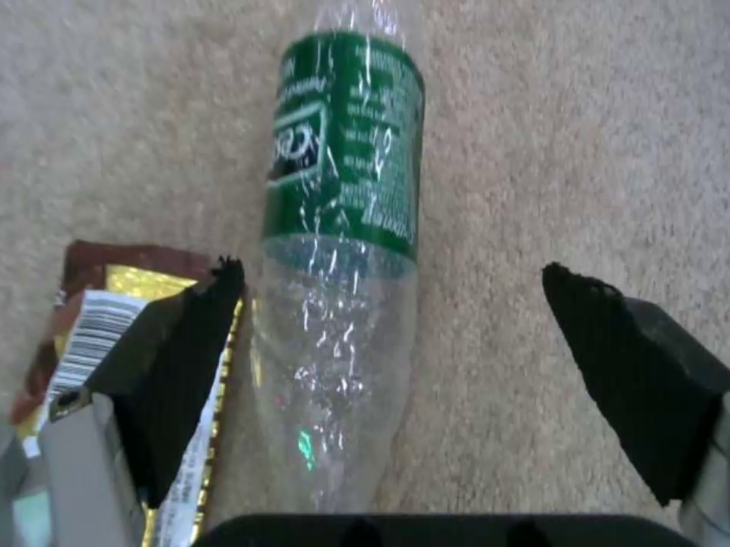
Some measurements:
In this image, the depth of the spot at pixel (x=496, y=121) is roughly 208 millimetres.
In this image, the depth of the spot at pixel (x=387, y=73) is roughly 127 millimetres.
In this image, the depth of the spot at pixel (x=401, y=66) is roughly 131 millimetres.
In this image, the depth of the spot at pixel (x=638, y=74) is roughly 234 millimetres.
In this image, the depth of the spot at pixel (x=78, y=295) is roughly 144 millimetres.
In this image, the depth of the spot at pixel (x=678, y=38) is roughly 245 millimetres.
